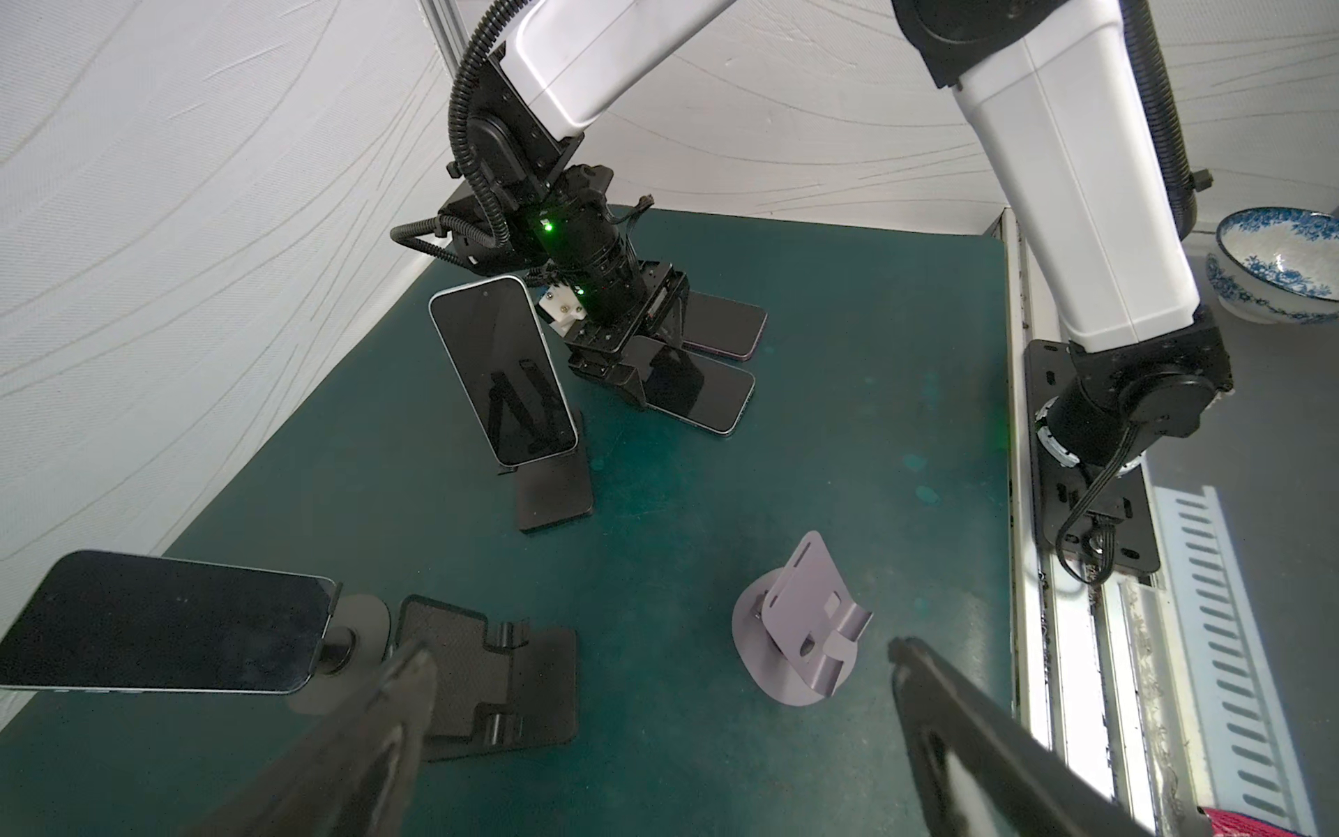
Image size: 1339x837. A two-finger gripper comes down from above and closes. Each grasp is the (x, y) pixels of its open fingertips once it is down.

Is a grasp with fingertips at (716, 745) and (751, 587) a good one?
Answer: No

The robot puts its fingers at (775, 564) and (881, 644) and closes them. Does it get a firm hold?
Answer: Yes

